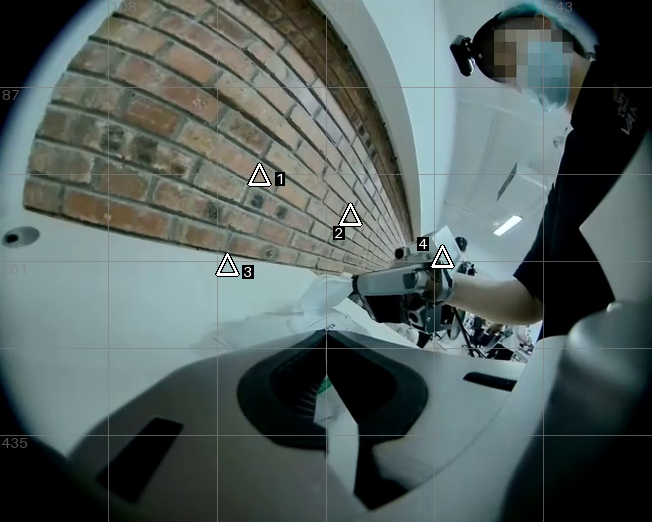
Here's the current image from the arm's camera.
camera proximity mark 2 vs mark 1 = mark 1
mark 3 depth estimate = 31.8 centimetres
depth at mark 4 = 19.2 centimetres
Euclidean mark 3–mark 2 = 53.3 centimetres
